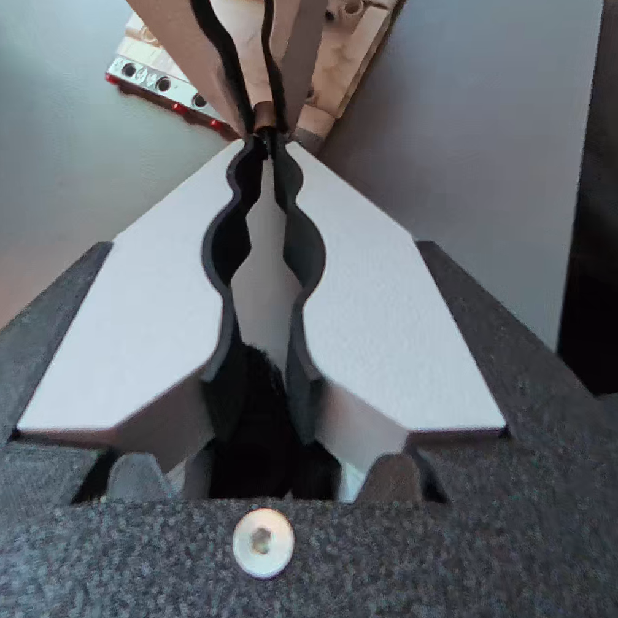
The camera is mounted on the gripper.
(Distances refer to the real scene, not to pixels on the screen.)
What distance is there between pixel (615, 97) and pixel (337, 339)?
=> 11.5 in
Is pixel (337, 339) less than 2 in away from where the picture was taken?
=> No
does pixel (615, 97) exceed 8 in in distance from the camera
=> Yes
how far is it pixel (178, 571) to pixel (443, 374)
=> 1.7 in
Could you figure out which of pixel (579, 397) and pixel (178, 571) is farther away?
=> Pixel (579, 397)
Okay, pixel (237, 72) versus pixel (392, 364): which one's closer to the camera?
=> Pixel (392, 364)
